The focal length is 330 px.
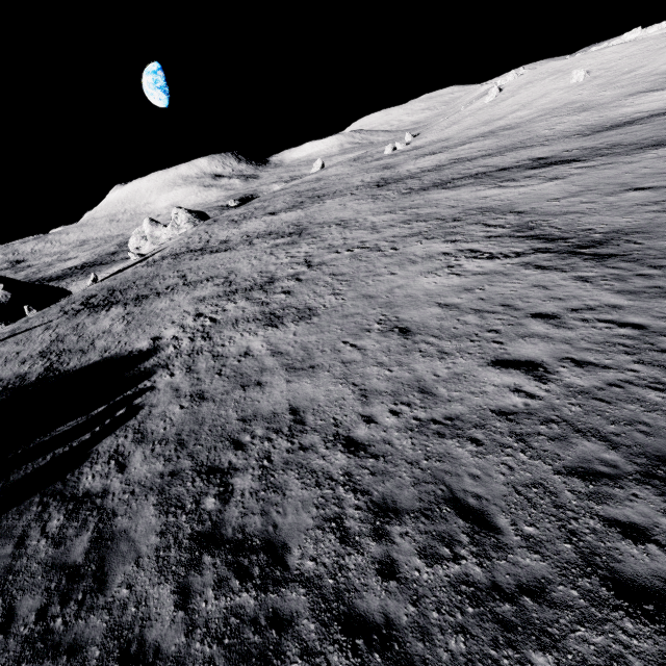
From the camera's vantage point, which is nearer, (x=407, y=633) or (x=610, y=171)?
(x=407, y=633)

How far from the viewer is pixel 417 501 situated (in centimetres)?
705

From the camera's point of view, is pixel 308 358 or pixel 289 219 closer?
pixel 308 358

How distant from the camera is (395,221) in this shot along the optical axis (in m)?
29.9

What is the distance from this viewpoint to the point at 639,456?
6.55 m

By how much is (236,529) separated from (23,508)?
25.1ft

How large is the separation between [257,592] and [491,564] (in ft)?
14.1

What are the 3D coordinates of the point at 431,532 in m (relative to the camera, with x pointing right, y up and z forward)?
(1.89, -3.83, 6.39)

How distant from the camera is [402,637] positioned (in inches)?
199

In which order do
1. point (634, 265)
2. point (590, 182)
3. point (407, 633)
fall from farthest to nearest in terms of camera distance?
point (590, 182), point (634, 265), point (407, 633)

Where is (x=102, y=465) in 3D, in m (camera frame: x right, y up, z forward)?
(-7.80, -4.49, 11.27)

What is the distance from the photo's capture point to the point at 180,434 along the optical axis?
1164 cm

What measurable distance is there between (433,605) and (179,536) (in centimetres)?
591

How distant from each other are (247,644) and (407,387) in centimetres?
713

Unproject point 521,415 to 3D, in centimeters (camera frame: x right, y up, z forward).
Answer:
(472, -207, 832)

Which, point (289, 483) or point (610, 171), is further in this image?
point (610, 171)

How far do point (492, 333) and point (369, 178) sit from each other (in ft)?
198

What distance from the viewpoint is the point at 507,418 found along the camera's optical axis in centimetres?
836

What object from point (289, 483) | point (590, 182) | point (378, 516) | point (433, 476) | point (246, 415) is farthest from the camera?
point (590, 182)

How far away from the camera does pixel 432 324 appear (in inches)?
529

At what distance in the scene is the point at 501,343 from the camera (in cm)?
1109

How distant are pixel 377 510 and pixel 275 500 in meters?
2.58

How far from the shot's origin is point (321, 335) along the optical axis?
15250 mm
